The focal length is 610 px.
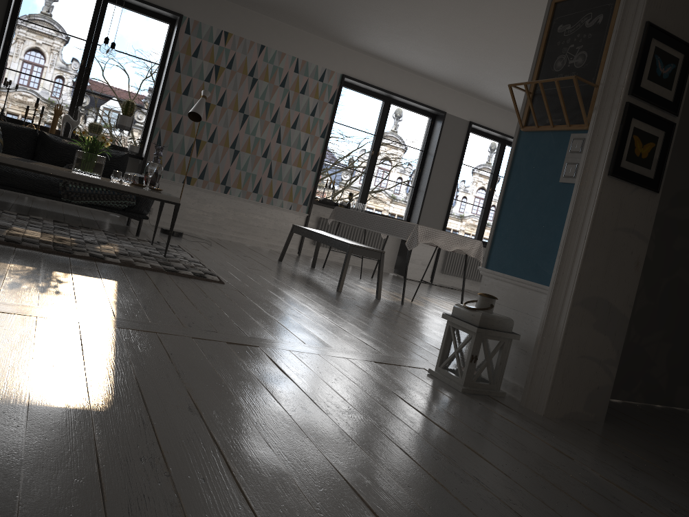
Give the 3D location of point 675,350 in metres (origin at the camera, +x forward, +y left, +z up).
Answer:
(3.97, -2.13, -0.59)

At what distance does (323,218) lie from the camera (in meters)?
8.90

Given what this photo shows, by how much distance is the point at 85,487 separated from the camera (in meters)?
1.32

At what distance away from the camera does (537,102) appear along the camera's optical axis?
335cm

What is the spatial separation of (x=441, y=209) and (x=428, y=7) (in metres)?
3.87

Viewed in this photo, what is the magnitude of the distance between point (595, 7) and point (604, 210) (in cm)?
110

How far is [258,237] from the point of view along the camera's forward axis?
326 inches

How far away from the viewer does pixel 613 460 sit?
2.49 meters

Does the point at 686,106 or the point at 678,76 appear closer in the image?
the point at 678,76

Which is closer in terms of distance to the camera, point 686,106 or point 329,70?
point 686,106

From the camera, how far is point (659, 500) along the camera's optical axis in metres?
2.16

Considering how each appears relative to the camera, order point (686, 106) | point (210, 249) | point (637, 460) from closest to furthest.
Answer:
point (637, 460)
point (686, 106)
point (210, 249)

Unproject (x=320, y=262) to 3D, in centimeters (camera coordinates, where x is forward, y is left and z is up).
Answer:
(835, 33, -5)

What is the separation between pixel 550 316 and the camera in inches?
117

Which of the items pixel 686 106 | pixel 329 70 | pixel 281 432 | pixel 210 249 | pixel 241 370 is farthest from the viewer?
pixel 329 70

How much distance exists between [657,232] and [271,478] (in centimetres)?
308

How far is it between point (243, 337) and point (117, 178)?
9.18ft

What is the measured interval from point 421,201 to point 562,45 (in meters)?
6.07

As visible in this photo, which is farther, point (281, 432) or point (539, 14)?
point (539, 14)

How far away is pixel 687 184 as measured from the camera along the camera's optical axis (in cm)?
378

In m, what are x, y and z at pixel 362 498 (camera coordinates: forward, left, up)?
(1.59, -0.05, -0.61)

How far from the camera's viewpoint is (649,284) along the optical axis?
3763mm

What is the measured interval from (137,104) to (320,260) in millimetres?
31247
